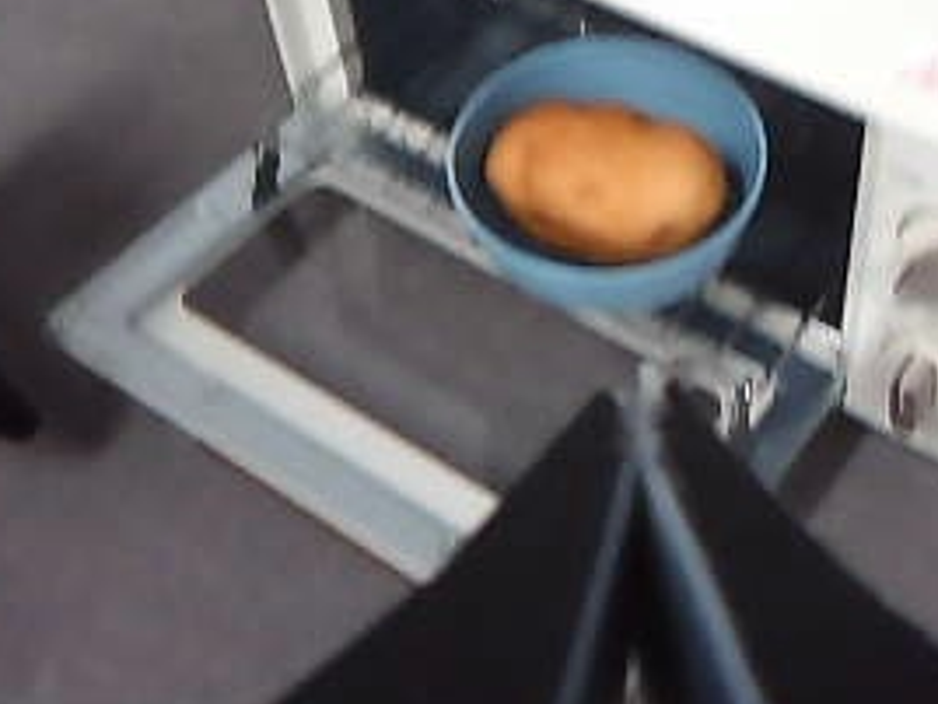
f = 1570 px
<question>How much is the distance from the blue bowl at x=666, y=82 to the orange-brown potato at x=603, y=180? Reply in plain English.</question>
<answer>About 4.8 cm.</answer>
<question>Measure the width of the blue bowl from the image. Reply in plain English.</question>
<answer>Something like 11.8 cm.</answer>
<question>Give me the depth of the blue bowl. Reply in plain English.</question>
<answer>Depth: 60.6 cm.</answer>
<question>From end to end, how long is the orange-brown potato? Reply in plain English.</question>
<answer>Somewhere around 9.2 cm.</answer>
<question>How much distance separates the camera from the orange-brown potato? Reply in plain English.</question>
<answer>I'd say 58.6 cm.</answer>
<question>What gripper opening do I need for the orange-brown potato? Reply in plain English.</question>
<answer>My estimate is 6.1 cm.</answer>
